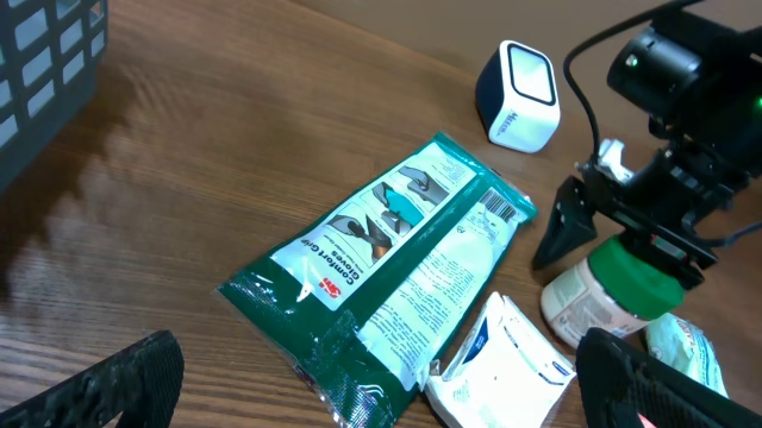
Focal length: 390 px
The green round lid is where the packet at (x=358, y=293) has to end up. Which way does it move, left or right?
right
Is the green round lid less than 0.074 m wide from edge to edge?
Yes
